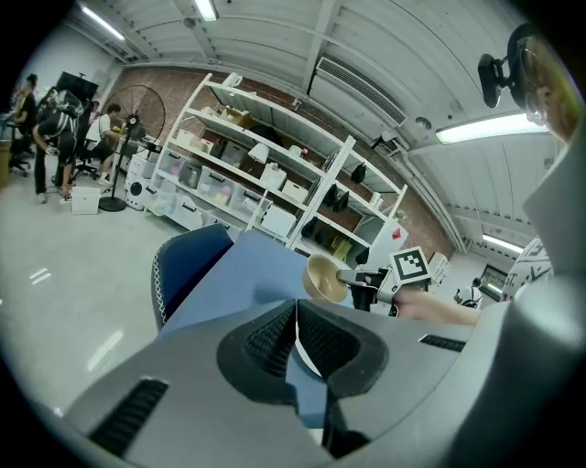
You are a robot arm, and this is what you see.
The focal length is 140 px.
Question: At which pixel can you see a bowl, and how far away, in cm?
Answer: (x=322, y=277), 31 cm

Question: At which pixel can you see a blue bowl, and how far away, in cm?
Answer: There isn't a blue bowl in this view.

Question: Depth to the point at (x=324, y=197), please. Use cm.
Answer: Seen from the camera, the point at (x=324, y=197) lies at a depth of 147 cm.

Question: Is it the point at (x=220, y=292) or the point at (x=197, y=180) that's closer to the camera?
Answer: When the point at (x=220, y=292) and the point at (x=197, y=180) are compared by distance to the camera, the closer is the point at (x=220, y=292).

